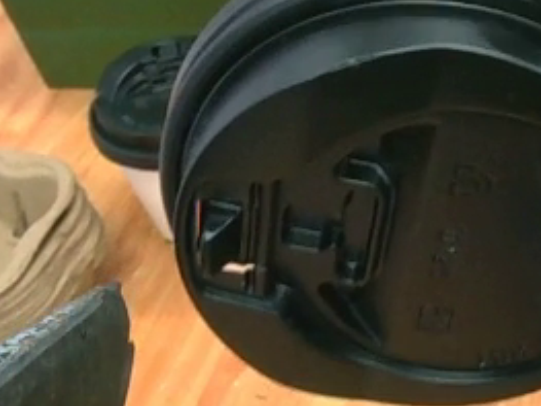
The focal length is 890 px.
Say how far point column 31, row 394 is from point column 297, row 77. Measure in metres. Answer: 0.052 meters
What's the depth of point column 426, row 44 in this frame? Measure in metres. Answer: 0.114 meters
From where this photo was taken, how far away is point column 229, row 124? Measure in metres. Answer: 0.126 meters
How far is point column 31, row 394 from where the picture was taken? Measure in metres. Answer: 0.111 meters
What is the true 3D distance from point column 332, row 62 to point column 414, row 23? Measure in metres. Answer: 0.012 meters
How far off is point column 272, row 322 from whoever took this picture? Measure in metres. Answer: 0.147 meters
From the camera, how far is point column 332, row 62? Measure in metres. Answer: 0.118 meters
